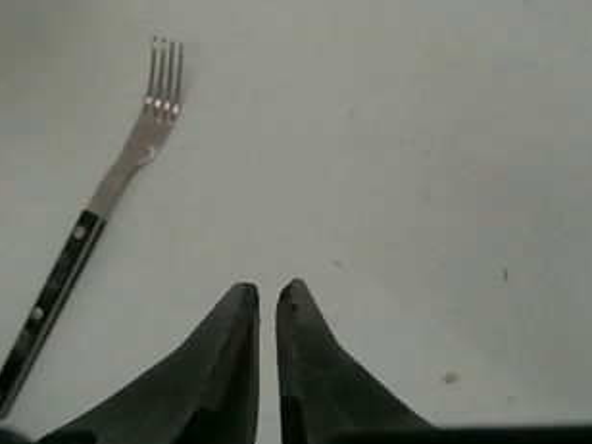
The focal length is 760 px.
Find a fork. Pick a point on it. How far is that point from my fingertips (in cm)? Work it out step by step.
Where the fingertips would meet: at (269, 300), depth ~ 14.9 cm
Fork: at (162, 104), depth ~ 41.1 cm
Forward = object depth - fingertip depth = 41.1 - 14.9 = 26.2 cm
Right of the fingertips ~ -6.7 cm
Down from the fingertips ~ -7.2 cm
Total distance = sqrt(forward**2 + right**2 + down**2) = sqrt(26.2**2 + (-6.7)**2 + (-7.2)**2) = 28.0 cm
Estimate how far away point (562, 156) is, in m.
0.311
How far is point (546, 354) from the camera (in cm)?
28.8
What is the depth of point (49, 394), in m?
0.377
